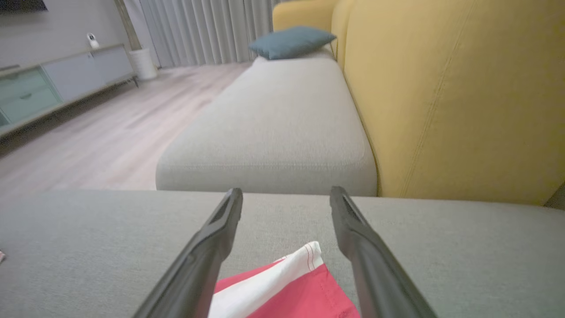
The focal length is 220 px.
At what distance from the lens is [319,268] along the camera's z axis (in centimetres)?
21.8

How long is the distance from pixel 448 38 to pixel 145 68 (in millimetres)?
3465

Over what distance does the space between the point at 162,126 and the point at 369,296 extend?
1.825 metres

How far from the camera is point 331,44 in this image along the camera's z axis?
162.0cm

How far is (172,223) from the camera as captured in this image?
1.037 ft

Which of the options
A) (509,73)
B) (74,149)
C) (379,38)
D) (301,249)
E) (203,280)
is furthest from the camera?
(74,149)

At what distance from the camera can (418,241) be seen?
0.856 feet

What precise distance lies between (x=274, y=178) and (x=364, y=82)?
46.1 centimetres

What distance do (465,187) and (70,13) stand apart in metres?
3.538

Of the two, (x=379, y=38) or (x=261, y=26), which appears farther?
(x=261, y=26)

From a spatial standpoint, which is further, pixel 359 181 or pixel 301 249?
pixel 359 181

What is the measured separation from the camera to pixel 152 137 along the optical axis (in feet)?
4.742

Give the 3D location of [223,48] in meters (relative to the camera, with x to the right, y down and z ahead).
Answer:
(-0.897, -1.937, 3.262)

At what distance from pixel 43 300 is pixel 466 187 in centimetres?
63.4

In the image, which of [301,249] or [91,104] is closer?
[301,249]

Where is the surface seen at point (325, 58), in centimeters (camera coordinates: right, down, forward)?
(27.2, -75.9, 138.2)

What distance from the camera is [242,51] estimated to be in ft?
10.687

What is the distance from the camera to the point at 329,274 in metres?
0.213

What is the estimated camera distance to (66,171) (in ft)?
3.978

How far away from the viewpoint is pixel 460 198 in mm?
398

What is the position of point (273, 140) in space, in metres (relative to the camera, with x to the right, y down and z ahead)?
(-0.023, -0.087, 0.527)

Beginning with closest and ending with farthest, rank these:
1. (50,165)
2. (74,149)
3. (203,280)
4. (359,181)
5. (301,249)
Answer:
(203,280)
(301,249)
(359,181)
(50,165)
(74,149)

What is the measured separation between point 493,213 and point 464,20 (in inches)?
10.49
